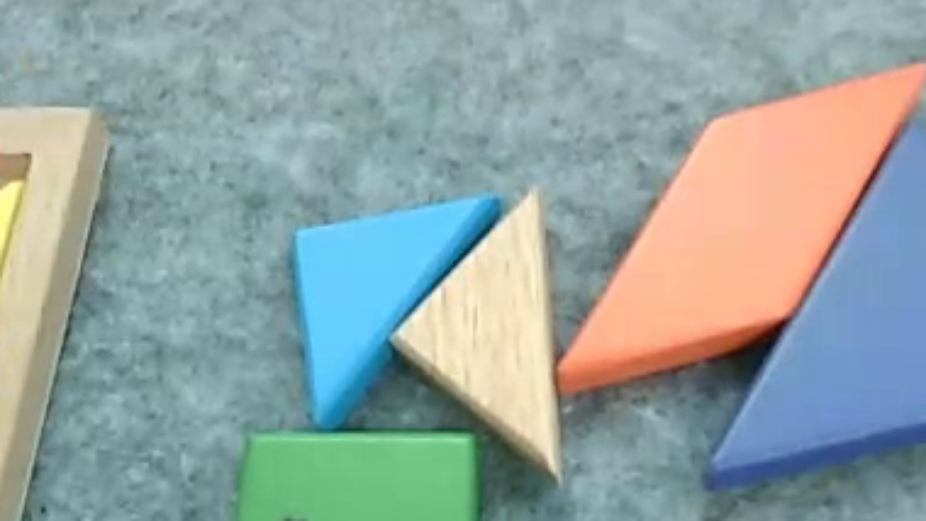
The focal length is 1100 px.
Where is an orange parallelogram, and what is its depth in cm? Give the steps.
Position in the image: (729, 249)
Edges: (670, 182), (815, 272)
Apparent span = sqrt((815 - 670)^2 + (272 - 182)^2) = 171 px
Real span ≈ 2.5 cm
Depth = focal length * real span / apparent span = 1100 * 2.5 / 171 = 16.1 cm
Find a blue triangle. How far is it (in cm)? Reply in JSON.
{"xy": [907, 346], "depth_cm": 14.9}
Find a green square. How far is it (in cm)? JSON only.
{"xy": [388, 502], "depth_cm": 15.6}
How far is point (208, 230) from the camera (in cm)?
19.1
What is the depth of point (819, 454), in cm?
14.8
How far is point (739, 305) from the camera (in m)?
0.157
